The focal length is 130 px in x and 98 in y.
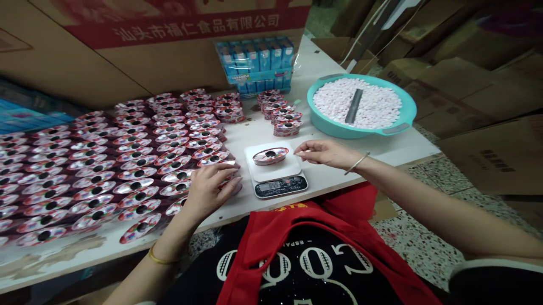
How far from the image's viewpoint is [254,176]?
1.181 ft

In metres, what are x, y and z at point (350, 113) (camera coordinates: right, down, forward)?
(0.234, -0.148, 0.382)

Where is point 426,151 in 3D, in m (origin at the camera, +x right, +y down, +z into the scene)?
(0.520, -0.007, 0.440)

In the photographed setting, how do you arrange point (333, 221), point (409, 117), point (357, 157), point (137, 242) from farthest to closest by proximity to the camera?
point (409, 117) > point (137, 242) > point (357, 157) > point (333, 221)

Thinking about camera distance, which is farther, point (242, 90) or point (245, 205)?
point (242, 90)

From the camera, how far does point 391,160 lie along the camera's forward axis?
412 mm

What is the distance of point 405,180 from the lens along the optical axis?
0.614ft

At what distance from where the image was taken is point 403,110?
1.295ft

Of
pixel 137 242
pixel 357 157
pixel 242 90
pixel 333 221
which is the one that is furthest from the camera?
pixel 242 90

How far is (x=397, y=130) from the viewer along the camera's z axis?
342 millimetres

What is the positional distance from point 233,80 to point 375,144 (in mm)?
536

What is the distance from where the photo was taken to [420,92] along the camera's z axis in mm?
1191

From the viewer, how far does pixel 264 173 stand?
14.17 inches

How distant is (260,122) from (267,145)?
146mm

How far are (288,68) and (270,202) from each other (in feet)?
1.773

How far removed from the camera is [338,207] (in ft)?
1.336

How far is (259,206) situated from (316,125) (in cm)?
38.2

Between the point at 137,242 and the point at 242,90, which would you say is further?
the point at 242,90

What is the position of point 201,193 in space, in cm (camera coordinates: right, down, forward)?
(-11.5, 9.3, 22.4)

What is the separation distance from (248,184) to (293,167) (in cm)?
14.3

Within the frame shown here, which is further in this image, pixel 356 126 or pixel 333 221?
pixel 356 126

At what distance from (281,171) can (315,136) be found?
0.207 metres

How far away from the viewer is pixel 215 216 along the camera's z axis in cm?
34.7
